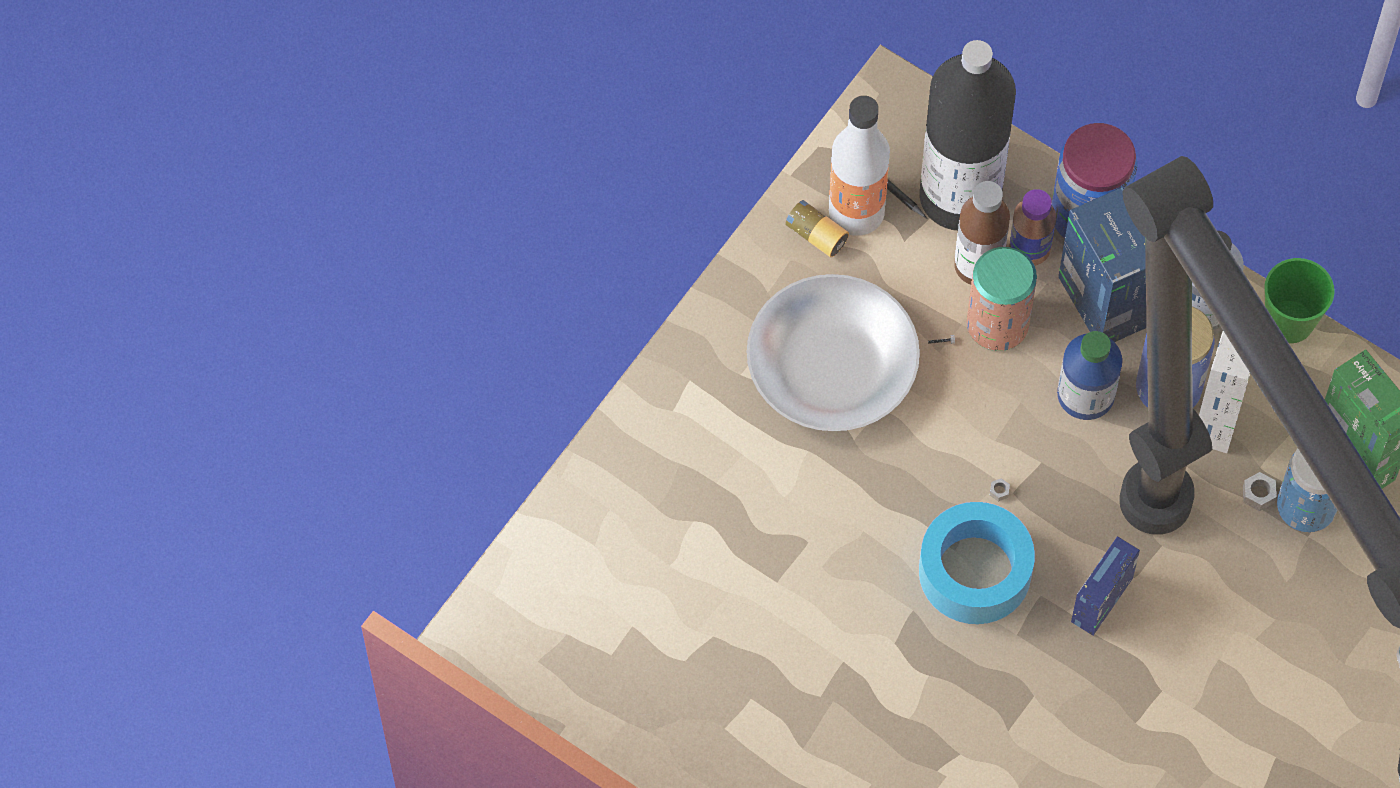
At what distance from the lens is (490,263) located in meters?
5.41

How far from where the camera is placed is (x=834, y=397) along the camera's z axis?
4.35 meters

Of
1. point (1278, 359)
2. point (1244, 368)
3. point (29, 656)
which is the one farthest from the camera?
point (29, 656)

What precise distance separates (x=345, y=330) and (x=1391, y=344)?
1353 mm

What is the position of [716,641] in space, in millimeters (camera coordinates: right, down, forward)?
(17, 253, 4238)

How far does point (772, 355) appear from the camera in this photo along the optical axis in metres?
4.36

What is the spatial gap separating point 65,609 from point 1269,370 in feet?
6.47

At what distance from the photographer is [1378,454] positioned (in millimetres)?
4200

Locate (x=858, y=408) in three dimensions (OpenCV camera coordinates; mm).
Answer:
(166, 15, 4335)

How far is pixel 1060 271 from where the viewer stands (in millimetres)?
4389

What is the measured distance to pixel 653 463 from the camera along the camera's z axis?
14.171 feet

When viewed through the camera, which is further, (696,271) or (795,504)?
(696,271)

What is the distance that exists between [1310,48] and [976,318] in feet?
4.52

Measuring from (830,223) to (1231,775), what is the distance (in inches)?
28.55

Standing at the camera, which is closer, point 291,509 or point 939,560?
point 939,560

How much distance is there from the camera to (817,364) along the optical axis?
4.36 m

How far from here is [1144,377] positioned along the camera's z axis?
4.29 m

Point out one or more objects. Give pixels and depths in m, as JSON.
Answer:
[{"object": "box", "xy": [1105, 585], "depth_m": 4.177}]
